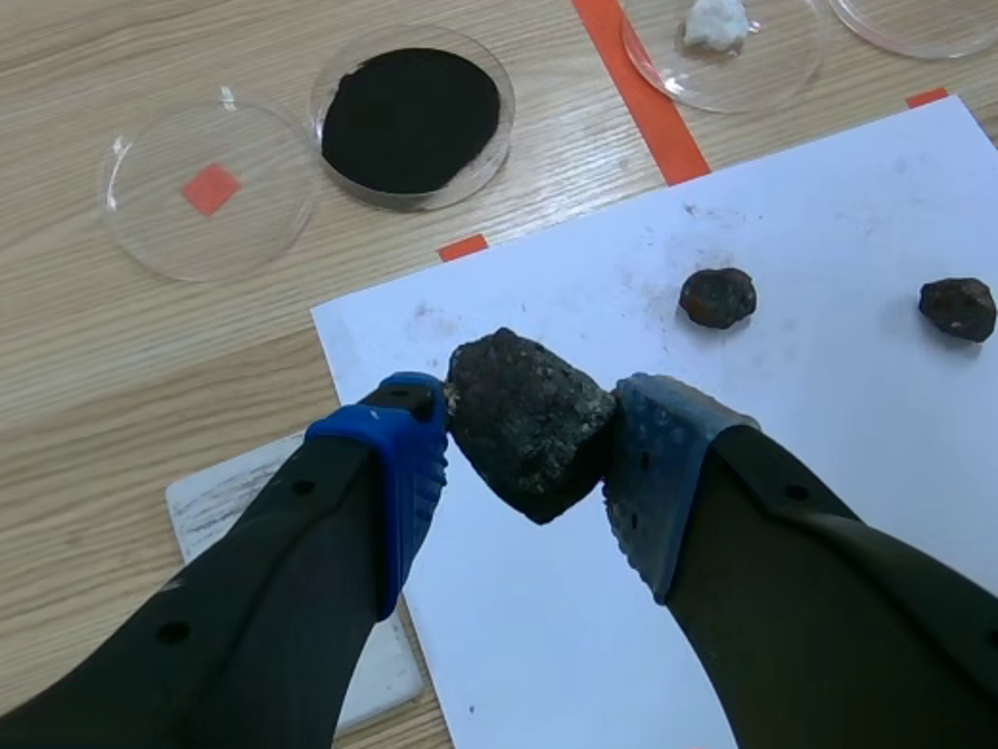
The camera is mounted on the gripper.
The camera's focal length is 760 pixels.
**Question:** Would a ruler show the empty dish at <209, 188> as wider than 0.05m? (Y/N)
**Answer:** Y

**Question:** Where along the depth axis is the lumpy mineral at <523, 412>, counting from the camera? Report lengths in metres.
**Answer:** 0.139m

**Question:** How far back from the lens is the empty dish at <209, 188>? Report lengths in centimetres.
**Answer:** 32.5cm

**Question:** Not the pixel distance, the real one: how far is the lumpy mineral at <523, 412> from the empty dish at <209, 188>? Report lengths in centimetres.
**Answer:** 24.3cm

